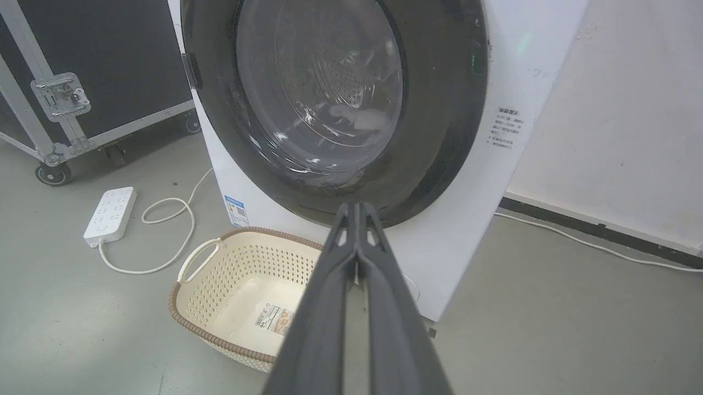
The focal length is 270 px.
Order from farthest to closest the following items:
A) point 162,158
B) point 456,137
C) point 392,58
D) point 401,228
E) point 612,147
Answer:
1. point 162,158
2. point 612,147
3. point 401,228
4. point 392,58
5. point 456,137

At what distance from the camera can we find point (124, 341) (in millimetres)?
546

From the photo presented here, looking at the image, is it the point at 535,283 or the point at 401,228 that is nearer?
the point at 401,228

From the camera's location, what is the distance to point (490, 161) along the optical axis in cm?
33.6

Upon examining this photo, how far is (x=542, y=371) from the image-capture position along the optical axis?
0.525 m

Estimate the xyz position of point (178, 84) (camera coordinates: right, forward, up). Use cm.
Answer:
(-71.2, 111.0, 46.5)

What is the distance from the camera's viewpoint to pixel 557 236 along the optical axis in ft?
2.701

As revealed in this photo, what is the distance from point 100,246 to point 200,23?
694 millimetres

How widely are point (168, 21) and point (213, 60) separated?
816 mm

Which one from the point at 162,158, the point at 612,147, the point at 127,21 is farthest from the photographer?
the point at 162,158

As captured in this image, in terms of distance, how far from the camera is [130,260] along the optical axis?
706mm

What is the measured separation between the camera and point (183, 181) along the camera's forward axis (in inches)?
39.41

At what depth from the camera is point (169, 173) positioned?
1.046m

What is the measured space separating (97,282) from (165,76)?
2.654 ft

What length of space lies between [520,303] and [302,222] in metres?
0.564

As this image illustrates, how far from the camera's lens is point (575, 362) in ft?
1.758

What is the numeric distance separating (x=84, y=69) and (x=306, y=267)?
3.096 ft

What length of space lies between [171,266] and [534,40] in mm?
854

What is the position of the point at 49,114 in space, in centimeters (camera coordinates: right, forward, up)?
(-89.2, 75.5, 24.0)

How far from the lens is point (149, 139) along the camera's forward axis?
1265 millimetres

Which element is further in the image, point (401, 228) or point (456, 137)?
point (401, 228)

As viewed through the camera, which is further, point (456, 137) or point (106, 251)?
point (106, 251)

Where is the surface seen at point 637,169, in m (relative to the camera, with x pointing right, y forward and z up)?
(0.778, 0.679, 0.067)
